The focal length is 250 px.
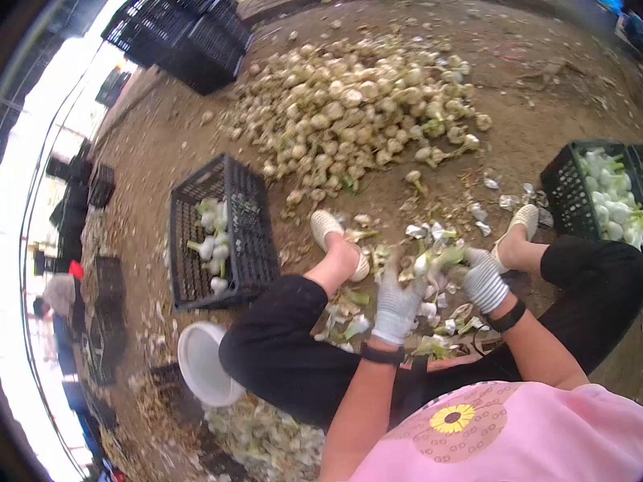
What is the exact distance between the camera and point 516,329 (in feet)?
0.872

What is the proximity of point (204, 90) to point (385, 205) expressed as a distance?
135.2 centimetres

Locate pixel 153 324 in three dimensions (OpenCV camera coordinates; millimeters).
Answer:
(-918, 432, 1043)

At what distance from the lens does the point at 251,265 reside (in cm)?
65.3

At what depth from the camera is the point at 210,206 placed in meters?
0.852

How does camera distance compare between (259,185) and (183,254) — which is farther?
(259,185)

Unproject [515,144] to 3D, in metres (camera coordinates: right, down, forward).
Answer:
(0.622, -0.327, 0.573)

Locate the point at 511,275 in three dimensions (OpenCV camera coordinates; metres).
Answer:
(0.553, 0.098, 0.559)

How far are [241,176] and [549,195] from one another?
0.973m

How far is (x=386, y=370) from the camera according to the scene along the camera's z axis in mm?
331

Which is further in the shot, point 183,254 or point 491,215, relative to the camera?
point 183,254

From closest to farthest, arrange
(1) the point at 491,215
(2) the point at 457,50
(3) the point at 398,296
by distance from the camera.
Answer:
(3) the point at 398,296
(1) the point at 491,215
(2) the point at 457,50

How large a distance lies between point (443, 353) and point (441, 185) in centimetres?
47.9

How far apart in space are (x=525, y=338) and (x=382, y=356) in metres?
0.228

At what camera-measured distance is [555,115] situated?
1.647 feet

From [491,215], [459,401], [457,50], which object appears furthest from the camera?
[457,50]

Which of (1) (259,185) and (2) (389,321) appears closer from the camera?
(2) (389,321)

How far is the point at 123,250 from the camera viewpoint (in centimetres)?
131.5

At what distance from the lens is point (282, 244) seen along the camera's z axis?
802 mm

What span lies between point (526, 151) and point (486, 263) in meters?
0.589

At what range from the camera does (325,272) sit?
0.559 m

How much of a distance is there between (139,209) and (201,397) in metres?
1.253

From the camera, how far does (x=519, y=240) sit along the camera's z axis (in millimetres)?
468
